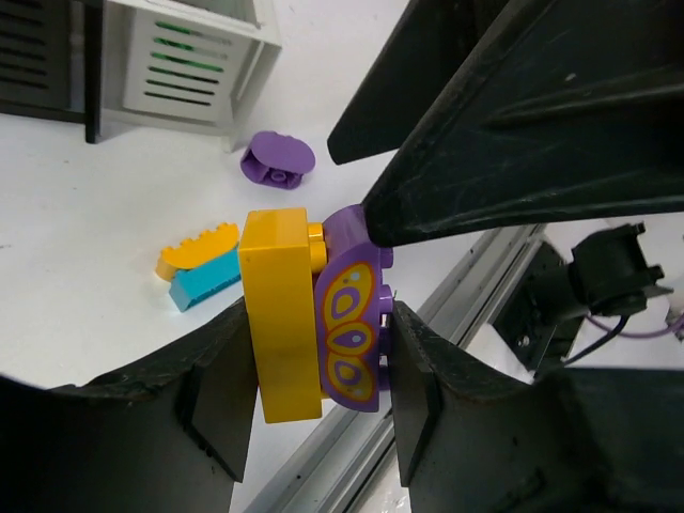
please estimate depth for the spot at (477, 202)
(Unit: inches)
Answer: 3.7 inches
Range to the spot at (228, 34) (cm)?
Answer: 27.7 centimeters
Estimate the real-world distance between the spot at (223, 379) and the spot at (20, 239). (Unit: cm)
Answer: 26.2 centimeters
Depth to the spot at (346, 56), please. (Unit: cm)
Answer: 53.7 centimeters
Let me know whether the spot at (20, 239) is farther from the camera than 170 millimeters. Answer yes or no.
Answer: Yes
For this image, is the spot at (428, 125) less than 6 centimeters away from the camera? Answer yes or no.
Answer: No
